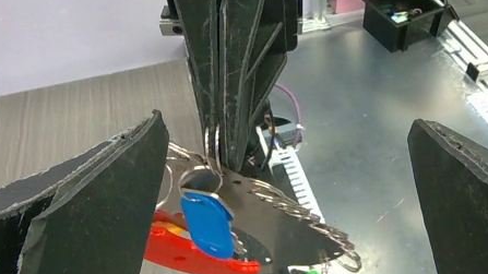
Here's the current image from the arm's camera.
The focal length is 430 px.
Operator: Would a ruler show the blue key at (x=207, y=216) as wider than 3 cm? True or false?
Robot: False
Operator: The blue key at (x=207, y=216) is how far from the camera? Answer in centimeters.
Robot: The blue key at (x=207, y=216) appears at a camera distance of 18.5 cm.
